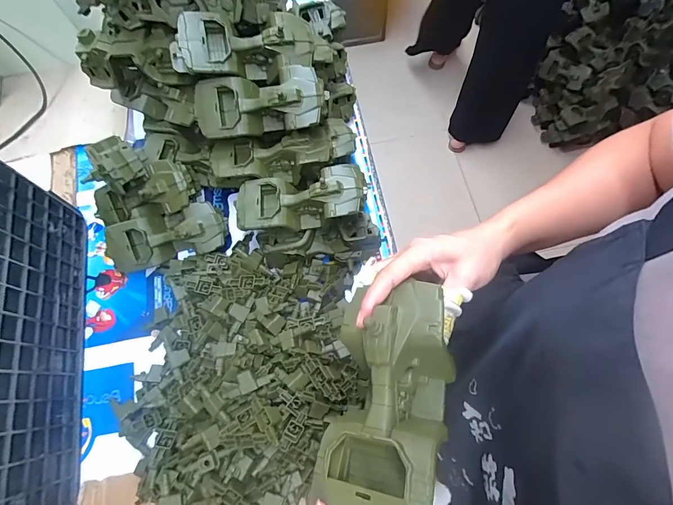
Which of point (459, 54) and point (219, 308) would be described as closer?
point (219, 308)

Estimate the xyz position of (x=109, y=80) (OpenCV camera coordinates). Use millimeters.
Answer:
(-336, -254, 530)

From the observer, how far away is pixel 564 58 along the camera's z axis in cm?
129.4

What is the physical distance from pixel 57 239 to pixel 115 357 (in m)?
0.197

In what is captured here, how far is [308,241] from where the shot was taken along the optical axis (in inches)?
21.04

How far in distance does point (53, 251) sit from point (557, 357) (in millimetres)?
625

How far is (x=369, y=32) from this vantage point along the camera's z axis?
1605 mm

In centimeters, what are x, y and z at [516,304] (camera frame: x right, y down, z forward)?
(13.1, 3.8, 26.0)

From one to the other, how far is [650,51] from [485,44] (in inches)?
20.80

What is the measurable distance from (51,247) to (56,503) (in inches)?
13.10

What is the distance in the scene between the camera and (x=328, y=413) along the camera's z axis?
1.479 feet

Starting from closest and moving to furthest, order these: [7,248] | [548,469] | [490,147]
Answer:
[548,469]
[7,248]
[490,147]

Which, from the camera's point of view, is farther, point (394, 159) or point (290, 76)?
point (394, 159)

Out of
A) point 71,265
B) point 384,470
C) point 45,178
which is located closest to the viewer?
point 384,470

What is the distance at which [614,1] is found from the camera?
4.001 feet

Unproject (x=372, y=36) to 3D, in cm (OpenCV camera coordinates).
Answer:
(16.5, -98.3, 163.0)

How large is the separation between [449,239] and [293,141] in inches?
12.31

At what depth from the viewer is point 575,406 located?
18.5 cm

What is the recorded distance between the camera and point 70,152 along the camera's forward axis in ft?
2.185

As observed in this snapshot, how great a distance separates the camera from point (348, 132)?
59.6cm

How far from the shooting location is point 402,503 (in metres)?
0.197

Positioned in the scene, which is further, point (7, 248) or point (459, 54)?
point (459, 54)

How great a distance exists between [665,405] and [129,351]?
61.1 cm
